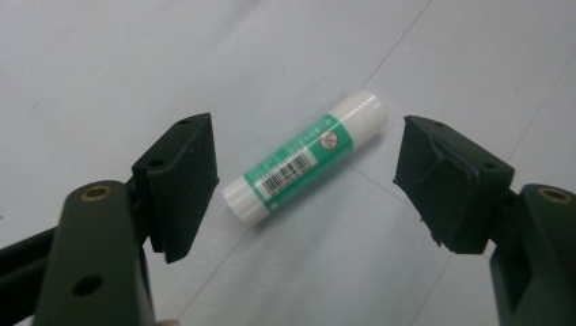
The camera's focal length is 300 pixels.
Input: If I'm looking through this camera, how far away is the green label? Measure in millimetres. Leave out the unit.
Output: 150
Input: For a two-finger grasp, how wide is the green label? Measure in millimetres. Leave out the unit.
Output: 23
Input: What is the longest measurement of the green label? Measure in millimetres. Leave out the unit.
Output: 55
